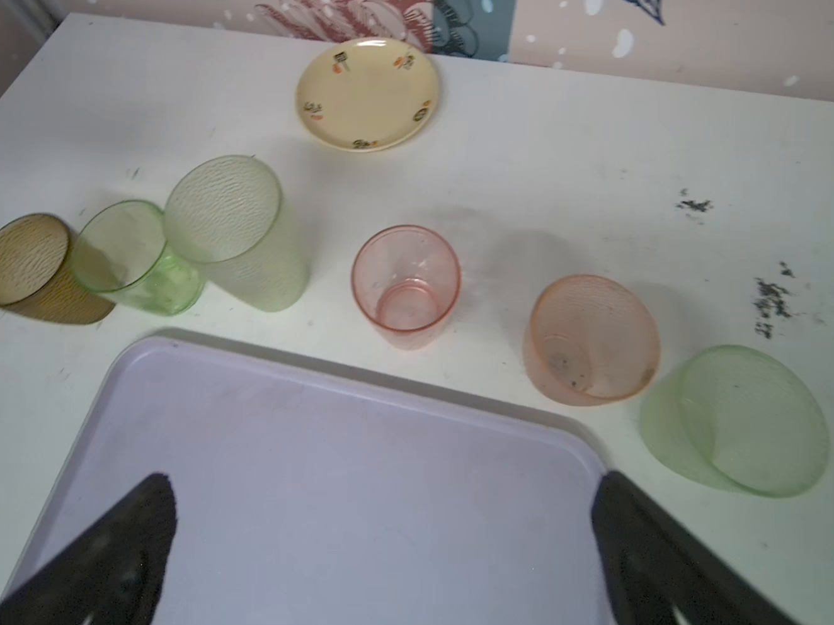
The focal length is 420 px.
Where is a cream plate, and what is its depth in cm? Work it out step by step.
Location: (368, 87)
Opposite edges: (296, 94), (438, 94)
Size in the image = 438 - 296 = 142 px
Actual size ≈ 15.1 cm
Distance from the camera = focal length × actual size / size in the image = 420 × 15.1 / 142 = 44.7 cm
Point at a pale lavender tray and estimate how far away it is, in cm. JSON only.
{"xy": [377, 510], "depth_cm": 29.2}
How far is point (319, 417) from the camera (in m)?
0.322
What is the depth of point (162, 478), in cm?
9.2
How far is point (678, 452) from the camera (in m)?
0.245
